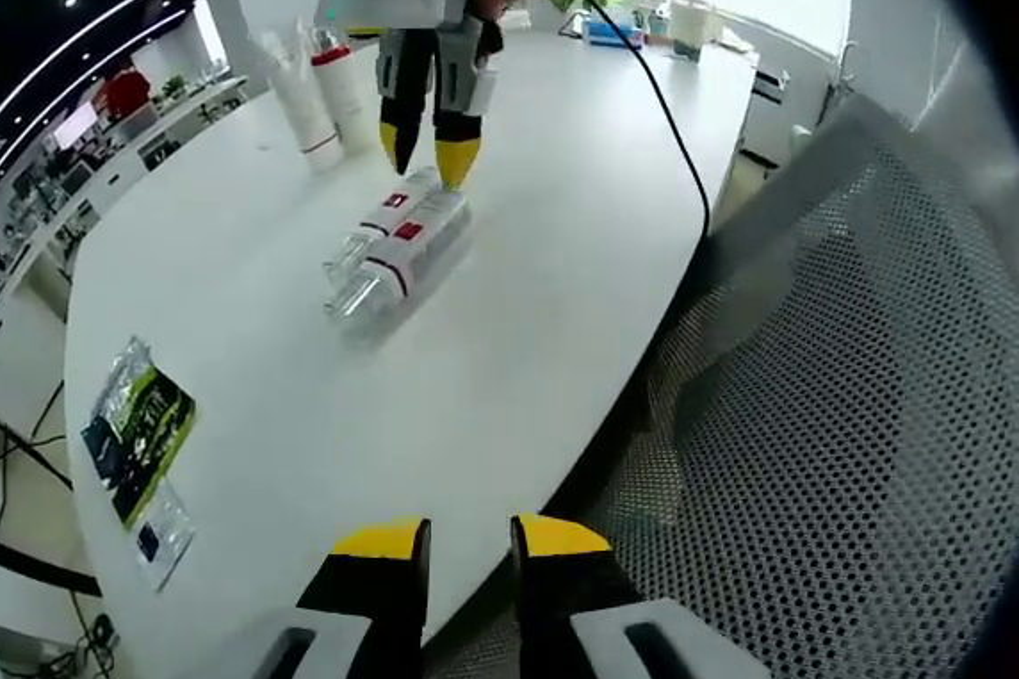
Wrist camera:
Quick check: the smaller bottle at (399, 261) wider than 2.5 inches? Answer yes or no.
No.
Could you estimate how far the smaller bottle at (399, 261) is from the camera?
Roughly 218 millimeters.
